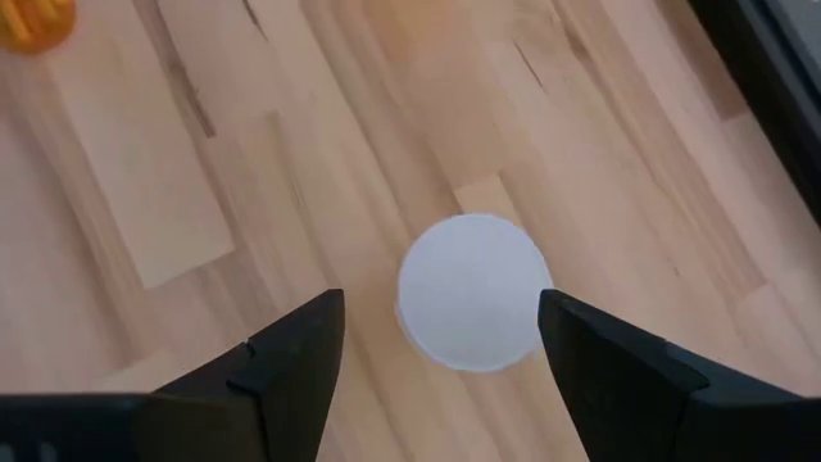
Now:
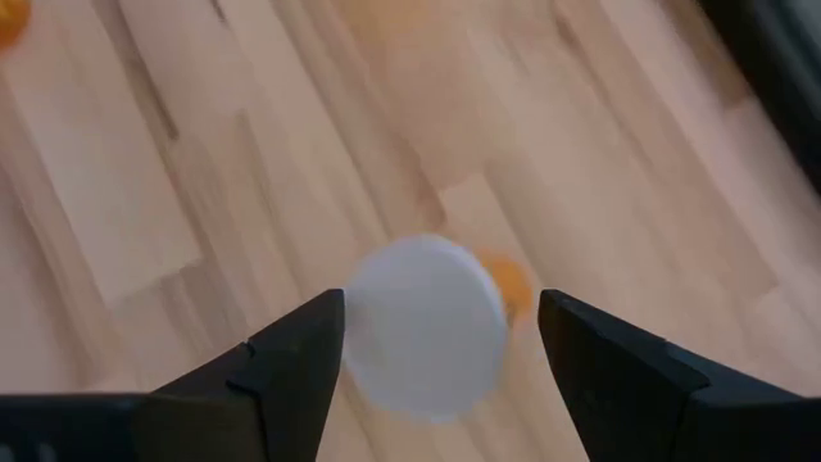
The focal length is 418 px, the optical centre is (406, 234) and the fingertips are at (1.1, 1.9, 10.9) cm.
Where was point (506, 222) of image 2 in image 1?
[519, 220]
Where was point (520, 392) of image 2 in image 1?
[530, 383]
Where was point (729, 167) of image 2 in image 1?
[725, 176]
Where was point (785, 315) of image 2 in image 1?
[775, 313]
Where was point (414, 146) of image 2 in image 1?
[434, 147]
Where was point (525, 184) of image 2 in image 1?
[537, 185]
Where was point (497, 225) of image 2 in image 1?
[510, 222]
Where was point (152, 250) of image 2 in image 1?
[190, 238]
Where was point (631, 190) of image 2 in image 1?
[635, 195]
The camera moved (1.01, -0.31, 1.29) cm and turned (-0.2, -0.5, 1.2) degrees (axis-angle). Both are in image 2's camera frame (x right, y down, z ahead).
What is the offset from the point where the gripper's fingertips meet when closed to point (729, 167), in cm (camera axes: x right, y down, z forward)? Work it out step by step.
Match in image 1: (725, 176)
Lens distortion: small
Corrected for the turn = (725, 176) rotated by (0.2, 0.5, -1.2) degrees = (730, 167)
Shift in x = 730 - 729 = 1 px, too small to triangulate
Depth: about 18.8 cm
Right of the camera: about 14.7 cm
Down from the camera: about -3.1 cm
Offset = (right, down, depth) - fingertips = (14.7, -3.1, 18.8) - (1.1, 1.9, 10.9) = (13.6, -5.0, 7.9) cm
Between the fingers? no
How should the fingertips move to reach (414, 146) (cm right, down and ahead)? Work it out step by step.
Match in image 1: (434, 147)
Lens distortion: small
Corrected for the turn = (434, 147) rotated by (0.2, 0.5, -1.2) degrees = (436, 145)
Shift in x = 436 - 414 = 22 px
Pixels from centre = 436 - 406 = 30 px
Depth = (focal length * move right - pixels from centre * move ahead) / shift = (418 * 1.01 - 30 * 1.29) / 22 = (422.18 - 38.7) / 22 = 383.48 / 22 = 17.4 cm
Right of the camera = (x - centre x) * depth / focal length = (414 - 406) * 17.4 / 418 = 0.3 cm
Down from the camera = (y - centre y) * depth / focal length = (146 - 234) * 17.4 / 418 = -3.7 cm
Offset = (right, down, depth) - fingertips = (0.3, -3.7, 17.4) - (1.1, 1.9, 10.9) = (-0.8, -5.6, 6.5) cm
Between the fingers? no
